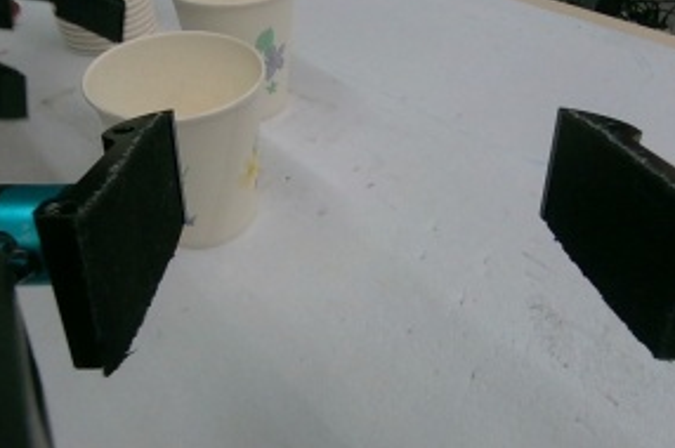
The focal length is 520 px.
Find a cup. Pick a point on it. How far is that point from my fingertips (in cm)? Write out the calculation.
Where the fingertips would meet: at (363, 199), depth ~ 11.2 cm
Cup: at (189, 71), depth ~ 23.8 cm
Ahead = object depth - fingertip depth = 23.8 - 11.2 = 12.6 cm
Right of the fingertips ~ -7.1 cm
Down from the fingertips ~ -5.2 cm
Distance = sqrt(ahead**2 + right**2 + down**2) = sqrt(12.6**2 + (-7.1)**2 + (-5.2)**2) = 15.4 cm
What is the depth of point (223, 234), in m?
0.24
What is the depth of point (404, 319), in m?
0.21
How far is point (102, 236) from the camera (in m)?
0.07
